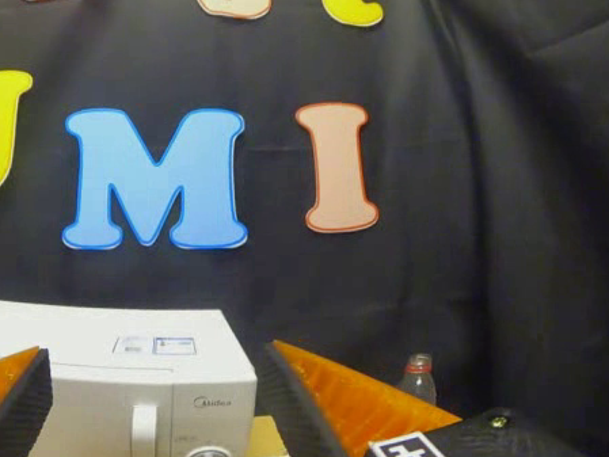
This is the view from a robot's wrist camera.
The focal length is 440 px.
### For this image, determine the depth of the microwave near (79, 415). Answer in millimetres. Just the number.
313

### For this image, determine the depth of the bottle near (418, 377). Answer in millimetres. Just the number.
451

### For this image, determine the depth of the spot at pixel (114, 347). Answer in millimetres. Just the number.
394

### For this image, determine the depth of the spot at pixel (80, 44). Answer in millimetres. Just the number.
729

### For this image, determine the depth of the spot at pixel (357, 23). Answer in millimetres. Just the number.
914

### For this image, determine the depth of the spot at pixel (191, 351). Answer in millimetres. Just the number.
404

